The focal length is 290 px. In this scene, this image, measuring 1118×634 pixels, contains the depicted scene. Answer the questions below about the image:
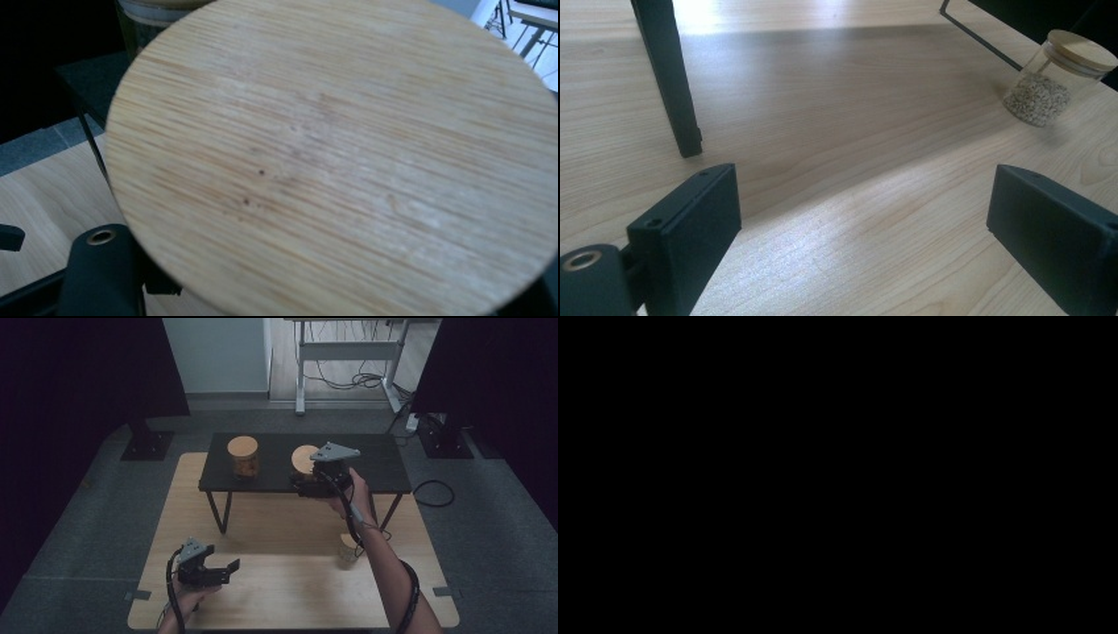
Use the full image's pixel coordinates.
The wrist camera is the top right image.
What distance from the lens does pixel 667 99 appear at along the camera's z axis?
0.139m

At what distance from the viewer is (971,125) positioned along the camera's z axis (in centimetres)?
26.4

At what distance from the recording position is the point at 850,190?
185mm

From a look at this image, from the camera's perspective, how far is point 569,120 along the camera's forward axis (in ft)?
0.581

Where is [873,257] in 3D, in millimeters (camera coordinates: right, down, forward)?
(19, 54, 157)

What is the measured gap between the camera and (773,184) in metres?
0.175

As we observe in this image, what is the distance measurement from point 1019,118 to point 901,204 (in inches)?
7.55

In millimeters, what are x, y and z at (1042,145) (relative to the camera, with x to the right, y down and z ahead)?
(191, -12, 267)

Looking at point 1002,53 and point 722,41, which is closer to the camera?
point 722,41

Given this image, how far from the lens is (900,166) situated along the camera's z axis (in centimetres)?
20.9

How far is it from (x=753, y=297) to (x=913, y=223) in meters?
0.100

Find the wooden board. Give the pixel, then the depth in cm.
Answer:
(835, 197), 17.8 cm

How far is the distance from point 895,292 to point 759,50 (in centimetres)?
24.1

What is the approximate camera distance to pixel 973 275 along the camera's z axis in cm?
16.2

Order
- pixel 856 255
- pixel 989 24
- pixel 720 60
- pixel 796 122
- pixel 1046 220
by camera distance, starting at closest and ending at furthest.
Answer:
pixel 1046 220, pixel 856 255, pixel 796 122, pixel 720 60, pixel 989 24

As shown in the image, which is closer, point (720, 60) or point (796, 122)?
point (796, 122)

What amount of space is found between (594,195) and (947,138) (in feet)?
0.795

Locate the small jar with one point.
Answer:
(1054,79)

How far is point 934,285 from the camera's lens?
0.502ft
